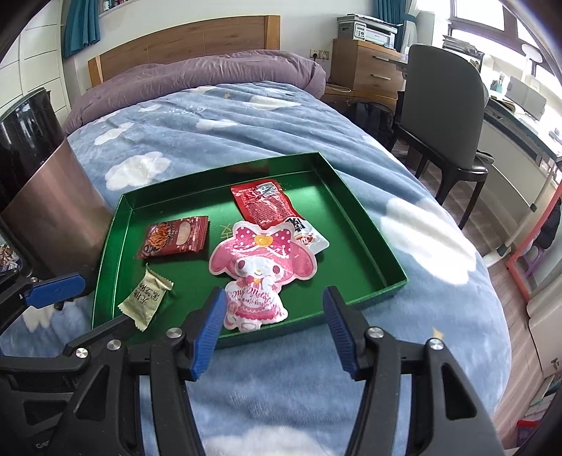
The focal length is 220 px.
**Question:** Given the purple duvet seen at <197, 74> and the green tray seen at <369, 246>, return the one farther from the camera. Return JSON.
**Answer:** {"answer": "purple duvet"}

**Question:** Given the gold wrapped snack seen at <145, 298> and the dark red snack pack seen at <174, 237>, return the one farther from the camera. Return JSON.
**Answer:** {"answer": "dark red snack pack"}

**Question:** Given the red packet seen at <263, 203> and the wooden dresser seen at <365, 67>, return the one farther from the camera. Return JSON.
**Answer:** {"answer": "wooden dresser"}

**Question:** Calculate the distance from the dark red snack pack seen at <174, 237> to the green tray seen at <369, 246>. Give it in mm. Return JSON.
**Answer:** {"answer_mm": 220}

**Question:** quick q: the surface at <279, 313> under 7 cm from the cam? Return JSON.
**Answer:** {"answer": false}

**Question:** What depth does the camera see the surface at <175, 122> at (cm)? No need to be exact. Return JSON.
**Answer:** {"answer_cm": 50}

